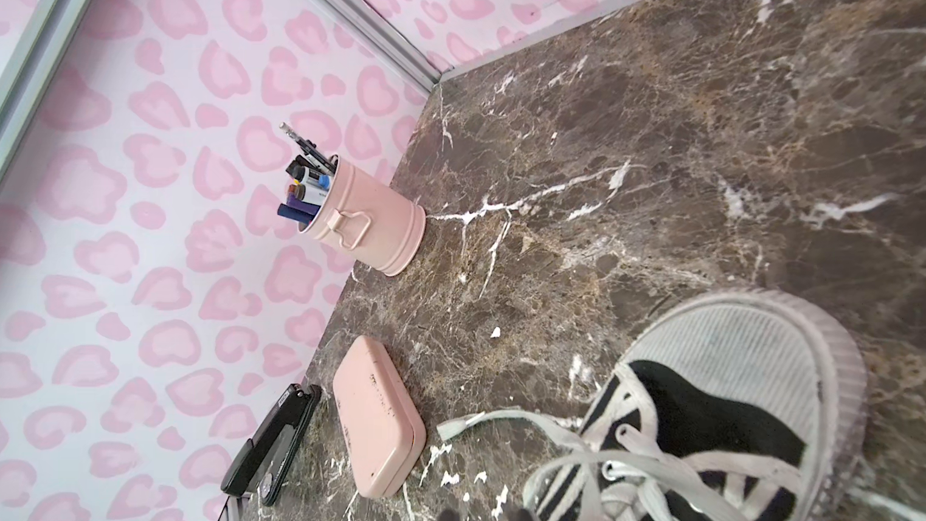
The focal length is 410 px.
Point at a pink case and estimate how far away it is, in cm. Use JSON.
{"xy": [385, 436], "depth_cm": 34.2}
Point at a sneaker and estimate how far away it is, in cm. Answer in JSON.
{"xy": [681, 504], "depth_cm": 15.1}
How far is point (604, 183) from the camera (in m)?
0.301
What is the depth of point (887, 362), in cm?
15.8
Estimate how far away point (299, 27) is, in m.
0.593
